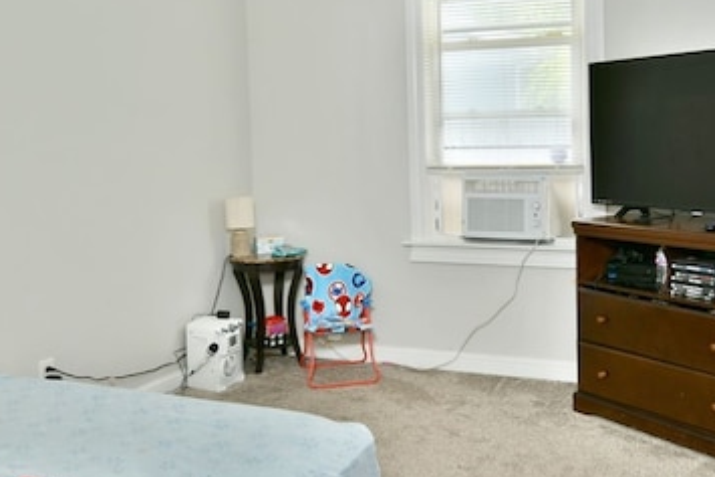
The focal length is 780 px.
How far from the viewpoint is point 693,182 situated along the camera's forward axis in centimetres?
322

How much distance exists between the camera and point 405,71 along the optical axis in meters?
4.27

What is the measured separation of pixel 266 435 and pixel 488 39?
102 inches

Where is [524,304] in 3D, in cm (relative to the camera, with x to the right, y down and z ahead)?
(89, 35, 412)

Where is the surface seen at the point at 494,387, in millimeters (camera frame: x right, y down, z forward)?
(698, 753, 3974)

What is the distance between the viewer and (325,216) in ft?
15.0

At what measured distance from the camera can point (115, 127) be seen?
3728 millimetres

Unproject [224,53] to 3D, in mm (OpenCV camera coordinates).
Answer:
(-748, -1051, 4455)

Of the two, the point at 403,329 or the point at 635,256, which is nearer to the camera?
the point at 635,256

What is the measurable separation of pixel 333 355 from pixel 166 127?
5.20ft

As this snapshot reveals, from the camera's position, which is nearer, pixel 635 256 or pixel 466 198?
pixel 635 256

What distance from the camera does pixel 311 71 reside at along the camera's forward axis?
4.51 metres

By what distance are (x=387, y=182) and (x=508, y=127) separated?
74 cm

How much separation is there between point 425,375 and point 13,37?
2.55 metres

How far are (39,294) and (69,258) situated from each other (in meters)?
0.22

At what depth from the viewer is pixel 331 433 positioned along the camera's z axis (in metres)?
2.38

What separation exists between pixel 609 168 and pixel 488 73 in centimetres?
89

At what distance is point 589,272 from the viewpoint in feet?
11.6

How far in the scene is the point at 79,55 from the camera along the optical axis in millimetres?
3510

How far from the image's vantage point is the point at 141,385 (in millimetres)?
3939
